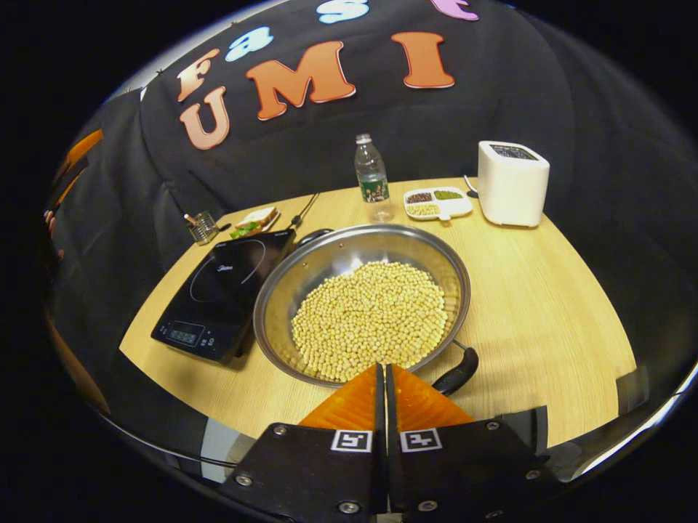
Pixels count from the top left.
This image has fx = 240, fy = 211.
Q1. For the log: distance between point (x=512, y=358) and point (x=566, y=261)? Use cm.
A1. 24.2

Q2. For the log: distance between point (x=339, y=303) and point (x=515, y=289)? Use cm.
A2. 25.1

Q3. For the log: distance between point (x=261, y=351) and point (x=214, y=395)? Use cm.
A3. 11.3

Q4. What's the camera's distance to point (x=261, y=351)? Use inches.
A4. 11.4

